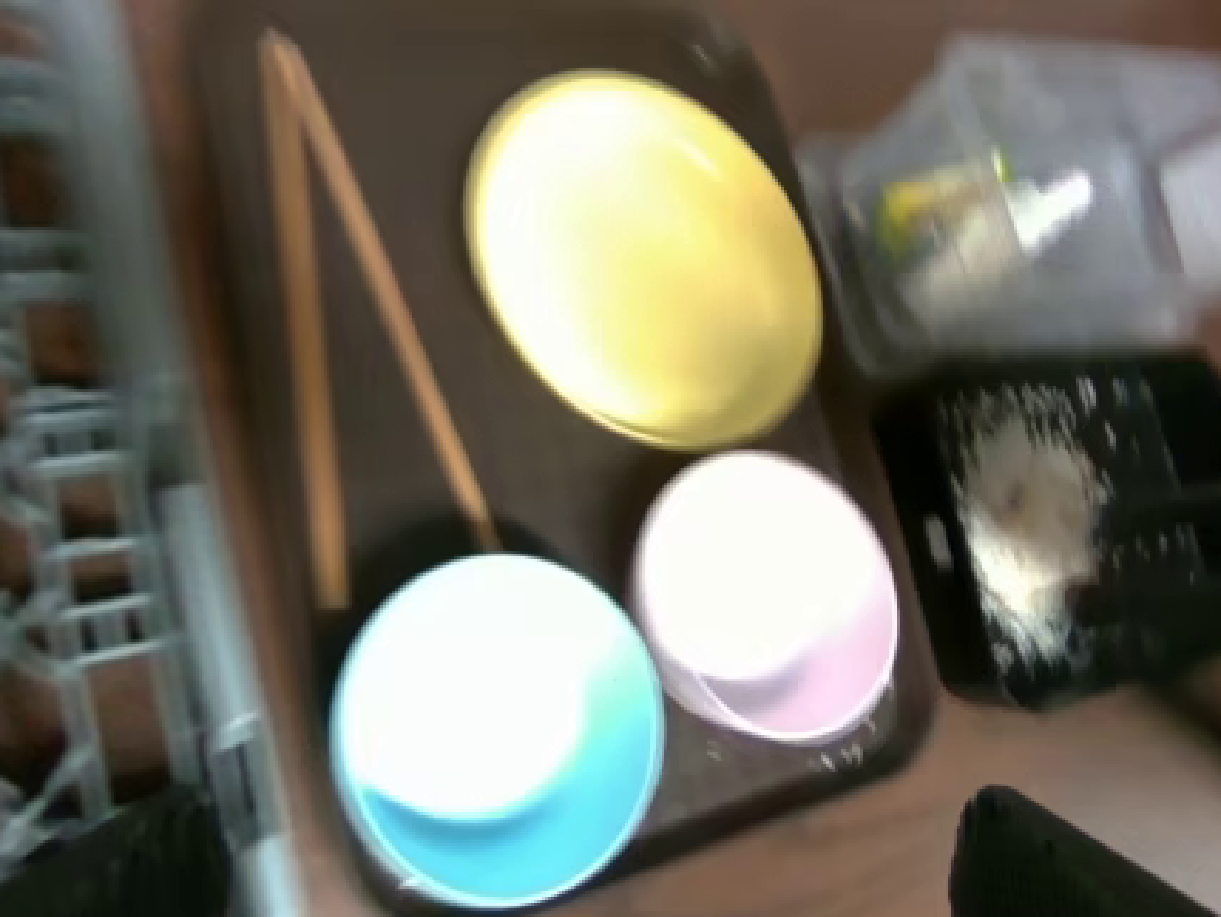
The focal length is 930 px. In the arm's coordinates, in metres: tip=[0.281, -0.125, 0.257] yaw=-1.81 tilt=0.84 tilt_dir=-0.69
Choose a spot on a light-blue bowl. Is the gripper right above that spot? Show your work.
Light-blue bowl: pixel (492, 847)
Spot straight below the gripper: (287, 799)
Gap right in the image ~ 0.089 m
Gap up in the image ~ -0.019 m
Image right, in the arm's axes = (cos(yaw), sin(yaw)) = (cos(-1.81), sin(-1.81)) = (-0.237, -0.972)
Image up, in the arm's axes = (-sin(yaw), cos(yaw)) = (0.972, -0.237)
Move = gap right * image right + gap up * image up = 0.089 * (-0.237, -0.972) + (-0.019) * (0.972, -0.237) = (-0.040, -0.082) m
New position = tip + move = (0.281, -0.125) + (-0.040, -0.082) = (0.241, -0.207) m
Length of the move = sqrt((-0.040)**2 + (-0.082)**2) = 0.091 m
Lined up (within 0.02 m)? 0.091 >= 0.02, so no
